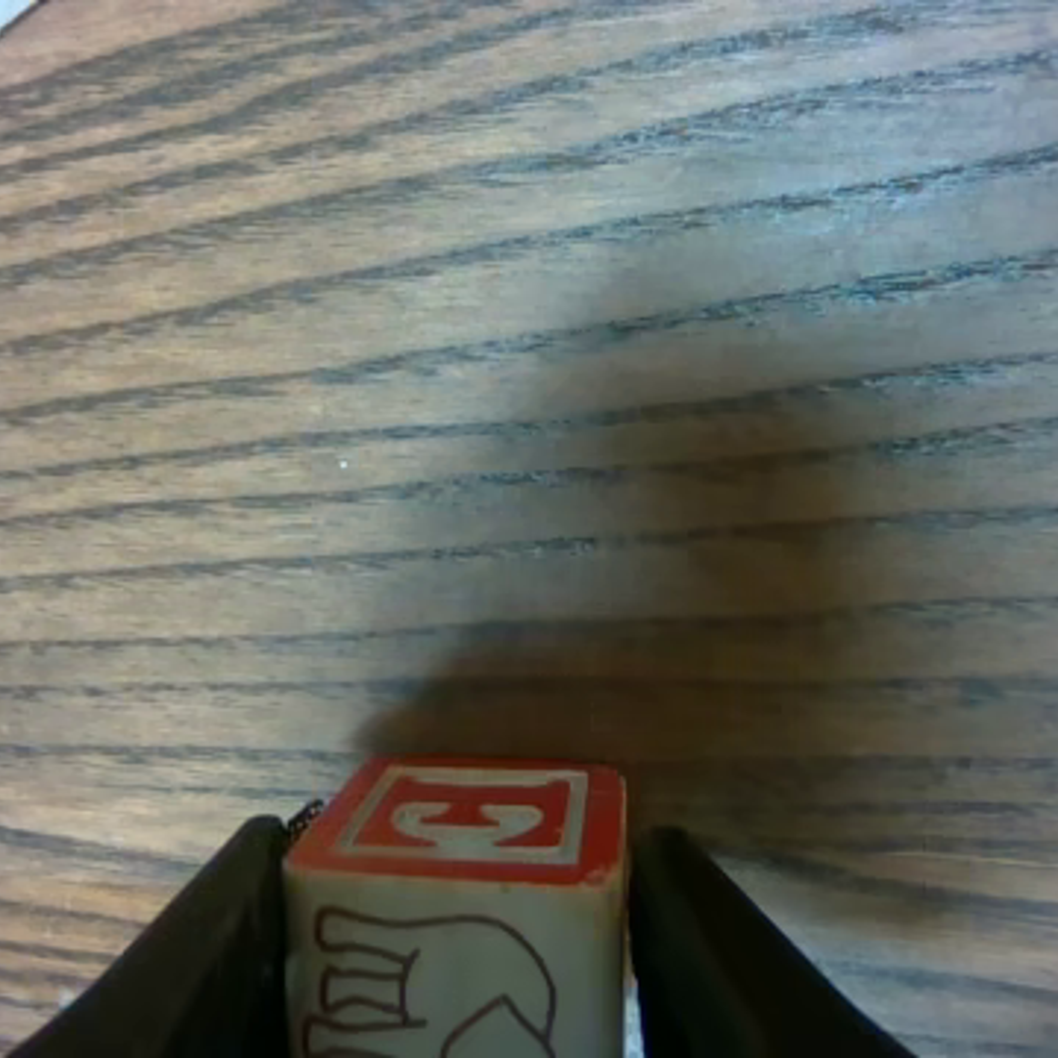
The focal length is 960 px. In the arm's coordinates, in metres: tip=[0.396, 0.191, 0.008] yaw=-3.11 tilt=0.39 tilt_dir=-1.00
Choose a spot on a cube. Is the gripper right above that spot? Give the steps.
Cube: at (456, 862)
Going straight down, the gripper lands at: (489, 875)
Gap right in the image ≈ 0.000 m
Gap up in the image ≈ 0.007 m
Image right, in the arm's axes = (cos(yaw), sin(yaw)) = (cos(-3.11), sin(-3.11)) = (-1.000, -0.032)
Image up, in the arm's axes = (-sin(yaw), cos(yaw)) = (0.032, -1.000)
Move = gap right × image right + gap up × image up = 0.000 × (-1.000, -0.032) + 0.007 × (0.032, -1.000) = (0.000, -0.007) m
Target = tip + move = (0.396, 0.191) + (0.000, -0.007) = (0.396, 0.184) m
Distance to move = √(0.000² + (-0.007)²) = 0.007 m
Lined up (within 0.02 m)? 0.007 < 0.02, so yes
